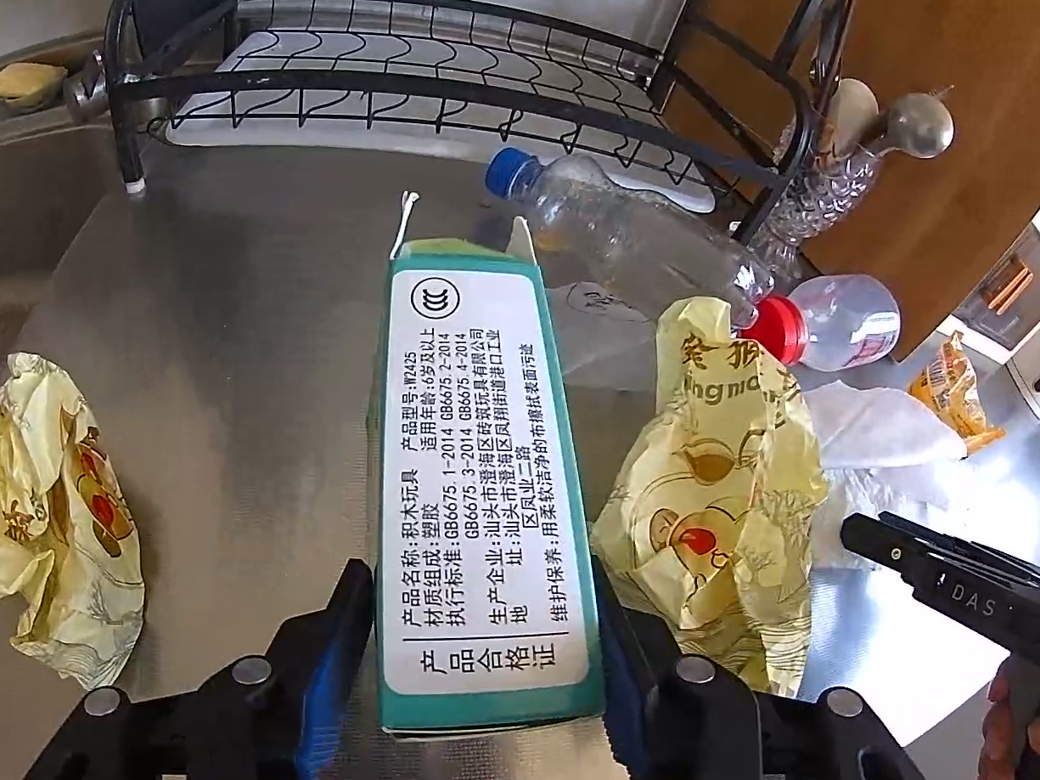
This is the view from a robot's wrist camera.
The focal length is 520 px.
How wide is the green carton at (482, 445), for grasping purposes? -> Side to side, the width of the green carton at (482, 445) is about 4.0 centimeters.
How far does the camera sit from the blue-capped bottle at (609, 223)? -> Measured from the camera, the blue-capped bottle at (609, 223) is 24.0 centimeters away.
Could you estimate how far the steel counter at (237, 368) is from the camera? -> The steel counter at (237, 368) appears at a camera distance of 19.6 centimeters.
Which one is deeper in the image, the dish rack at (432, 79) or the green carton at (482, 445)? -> For the green carton at (482, 445) versus the dish rack at (432, 79), the deeper object is the dish rack.
